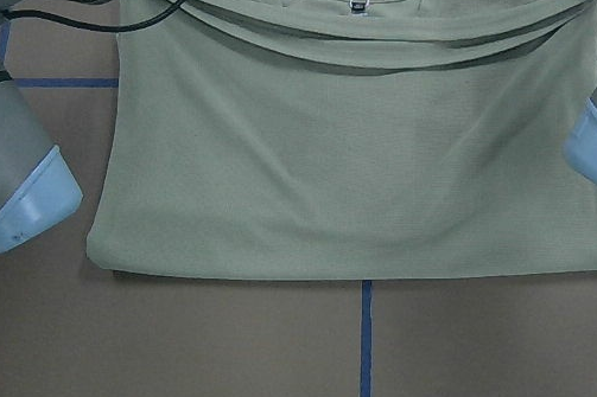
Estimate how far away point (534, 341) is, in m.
0.800
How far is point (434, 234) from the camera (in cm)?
82.5
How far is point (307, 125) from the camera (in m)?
0.866
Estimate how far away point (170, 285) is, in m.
0.818
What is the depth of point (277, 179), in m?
0.841
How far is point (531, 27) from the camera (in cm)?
88.8
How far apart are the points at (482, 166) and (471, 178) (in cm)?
1.7
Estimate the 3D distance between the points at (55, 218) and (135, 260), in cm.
23.8
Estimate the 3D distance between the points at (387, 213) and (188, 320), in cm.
22.1
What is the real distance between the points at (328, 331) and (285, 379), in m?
0.061
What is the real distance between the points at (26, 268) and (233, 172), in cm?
22.4
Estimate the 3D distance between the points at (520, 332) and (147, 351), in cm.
35.9
